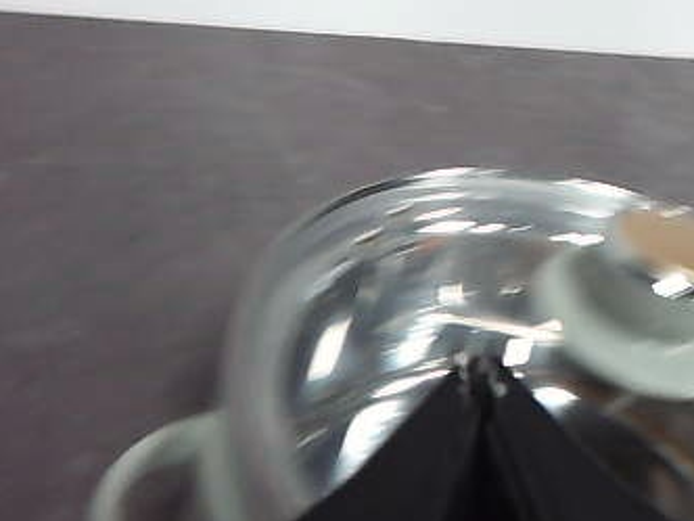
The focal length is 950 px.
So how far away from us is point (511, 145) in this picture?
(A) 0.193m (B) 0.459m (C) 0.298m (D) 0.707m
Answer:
D
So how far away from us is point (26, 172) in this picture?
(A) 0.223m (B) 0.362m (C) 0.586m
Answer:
C
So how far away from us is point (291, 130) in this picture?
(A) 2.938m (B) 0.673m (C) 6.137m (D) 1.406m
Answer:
B
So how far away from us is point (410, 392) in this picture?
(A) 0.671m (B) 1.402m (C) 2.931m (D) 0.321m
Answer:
D
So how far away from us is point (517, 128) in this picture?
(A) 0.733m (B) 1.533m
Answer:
A
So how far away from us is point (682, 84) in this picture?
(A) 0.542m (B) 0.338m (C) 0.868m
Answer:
C
